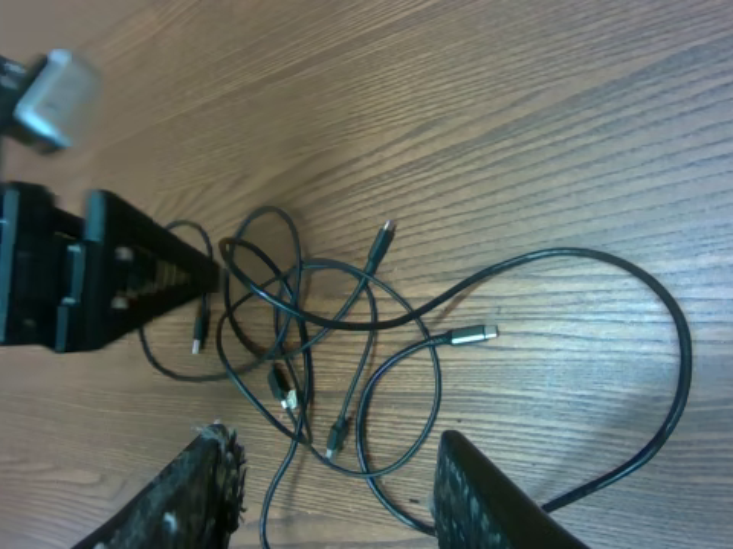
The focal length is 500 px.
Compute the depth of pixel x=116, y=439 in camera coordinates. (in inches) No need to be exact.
Approximately 19 inches.
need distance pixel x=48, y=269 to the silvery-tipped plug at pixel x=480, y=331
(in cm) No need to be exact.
Approximately 24 centimetres.
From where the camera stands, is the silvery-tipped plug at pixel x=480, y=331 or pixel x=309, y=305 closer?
The silvery-tipped plug at pixel x=480, y=331.
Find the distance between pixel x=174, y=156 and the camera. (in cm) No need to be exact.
Approximately 51 centimetres.
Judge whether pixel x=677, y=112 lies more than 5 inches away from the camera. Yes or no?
Yes.
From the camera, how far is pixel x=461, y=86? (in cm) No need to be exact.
Approximately 36 centimetres.
